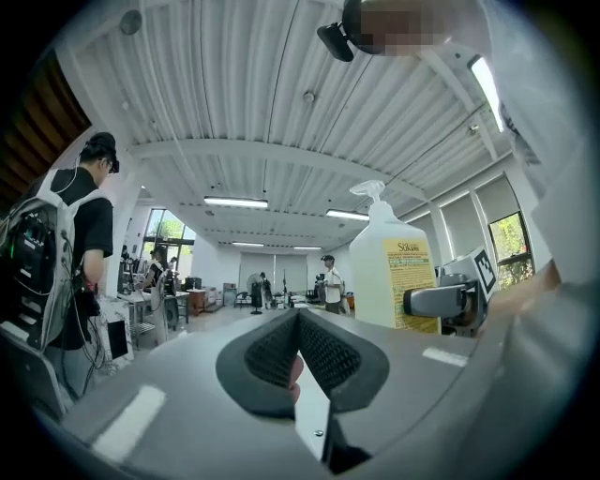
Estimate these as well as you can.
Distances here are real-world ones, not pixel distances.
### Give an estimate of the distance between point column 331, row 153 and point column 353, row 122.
The distance is about 54.3 cm.

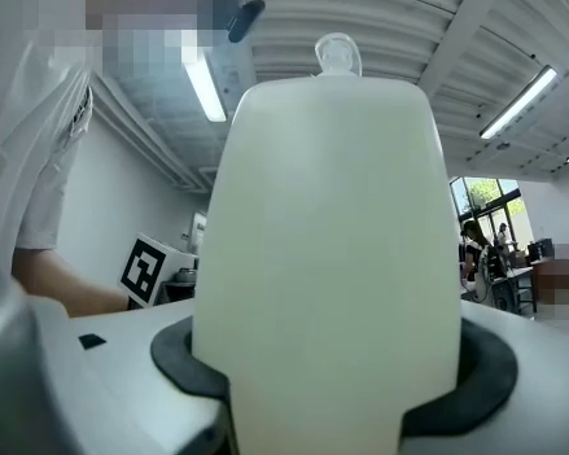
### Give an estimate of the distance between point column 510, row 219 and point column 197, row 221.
The distance is about 926.0 cm.

